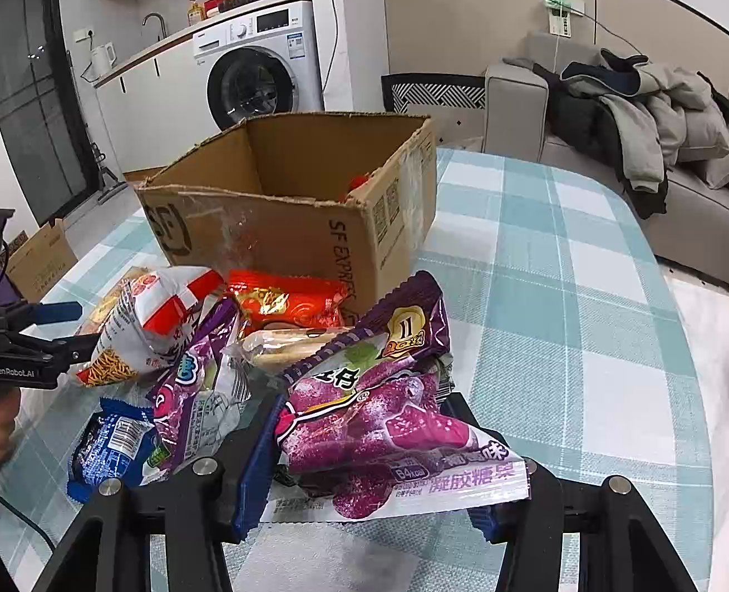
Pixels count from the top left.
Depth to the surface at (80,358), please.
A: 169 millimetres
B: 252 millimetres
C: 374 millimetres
A: 169 millimetres
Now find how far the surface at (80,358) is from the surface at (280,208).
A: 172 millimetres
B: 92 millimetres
A: 172 millimetres
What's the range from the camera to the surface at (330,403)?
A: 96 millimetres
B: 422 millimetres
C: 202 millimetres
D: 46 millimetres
A: 96 millimetres
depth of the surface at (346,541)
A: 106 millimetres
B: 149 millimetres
B: 149 millimetres
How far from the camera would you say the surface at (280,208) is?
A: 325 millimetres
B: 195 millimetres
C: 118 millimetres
B: 195 millimetres
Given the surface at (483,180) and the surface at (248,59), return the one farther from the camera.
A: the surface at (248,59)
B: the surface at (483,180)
A: the surface at (248,59)
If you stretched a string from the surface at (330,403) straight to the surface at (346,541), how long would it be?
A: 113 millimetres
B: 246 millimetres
A: 113 millimetres
